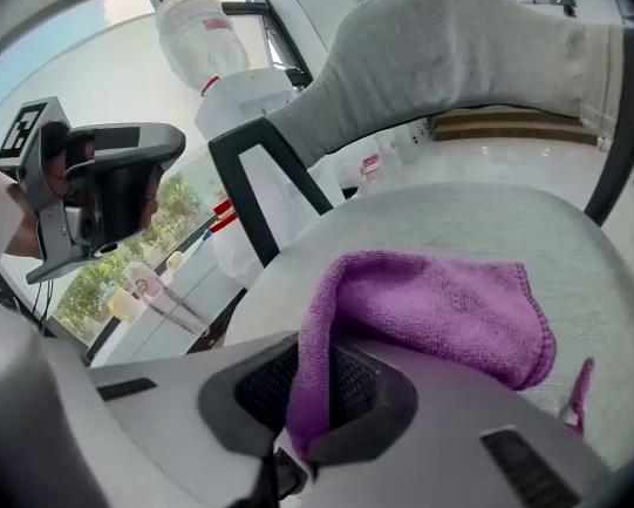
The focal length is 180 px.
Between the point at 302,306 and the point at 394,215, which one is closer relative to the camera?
the point at 302,306

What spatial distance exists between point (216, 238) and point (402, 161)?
1545 mm

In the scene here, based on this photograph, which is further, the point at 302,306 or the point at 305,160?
the point at 305,160

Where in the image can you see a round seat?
(496, 228)

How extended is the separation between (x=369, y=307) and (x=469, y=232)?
140 millimetres

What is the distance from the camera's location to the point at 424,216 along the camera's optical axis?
19.9cm

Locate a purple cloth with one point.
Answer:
(437, 304)

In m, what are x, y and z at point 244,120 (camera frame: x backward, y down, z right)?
(-0.425, -0.397, -0.218)

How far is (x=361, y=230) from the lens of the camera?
235mm

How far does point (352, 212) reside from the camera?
0.288m

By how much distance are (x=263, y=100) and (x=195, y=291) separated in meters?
0.830

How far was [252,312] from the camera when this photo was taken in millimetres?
200

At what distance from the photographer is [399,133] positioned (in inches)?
46.29

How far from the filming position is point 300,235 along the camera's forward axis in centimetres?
30.0

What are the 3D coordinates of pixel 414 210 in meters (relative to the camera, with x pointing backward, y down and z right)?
(-0.219, -0.058, 0.133)

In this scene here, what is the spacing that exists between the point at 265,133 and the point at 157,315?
0.872 meters

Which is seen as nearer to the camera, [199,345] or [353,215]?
[353,215]

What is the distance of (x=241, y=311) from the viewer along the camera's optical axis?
20.9 cm

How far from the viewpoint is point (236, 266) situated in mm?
529
